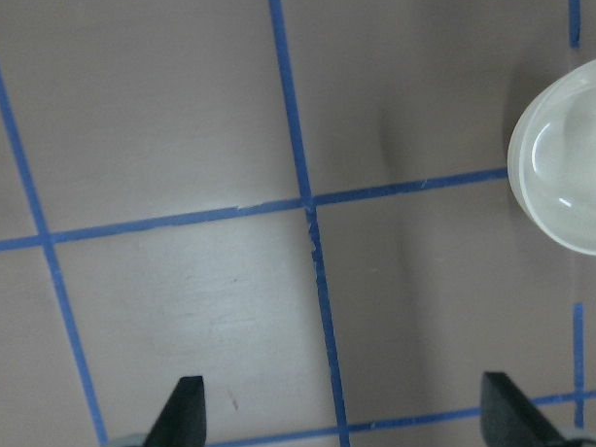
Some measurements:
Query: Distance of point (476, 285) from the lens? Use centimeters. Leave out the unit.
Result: 42.3
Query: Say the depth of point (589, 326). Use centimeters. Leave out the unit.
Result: 43.3
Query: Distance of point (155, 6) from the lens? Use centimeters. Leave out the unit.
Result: 36.8
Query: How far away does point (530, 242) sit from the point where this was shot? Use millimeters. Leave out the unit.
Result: 414
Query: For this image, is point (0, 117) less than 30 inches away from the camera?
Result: Yep
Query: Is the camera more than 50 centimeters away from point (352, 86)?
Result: Nope
